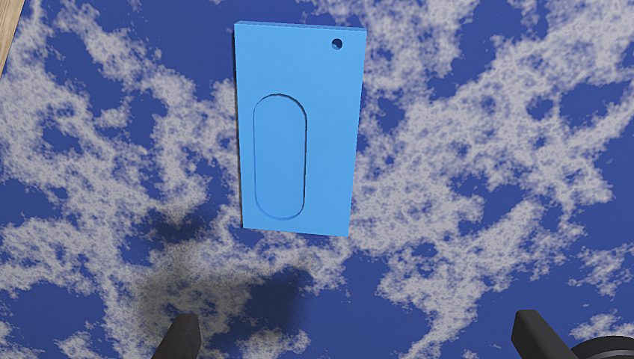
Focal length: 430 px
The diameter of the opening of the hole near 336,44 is 0.8 cm.
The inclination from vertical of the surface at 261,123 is 90°.
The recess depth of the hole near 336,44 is 1.0 cm.
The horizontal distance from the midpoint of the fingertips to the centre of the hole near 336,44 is 4.4 cm.
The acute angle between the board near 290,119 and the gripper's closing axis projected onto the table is 87°.
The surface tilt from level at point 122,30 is 0°.
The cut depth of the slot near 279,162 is 0.5 cm.
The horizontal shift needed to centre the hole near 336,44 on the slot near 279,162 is 10.0 cm.
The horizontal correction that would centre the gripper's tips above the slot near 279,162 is 7.8 cm.
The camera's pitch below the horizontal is 62°.
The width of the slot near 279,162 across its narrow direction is 4.2 cm.
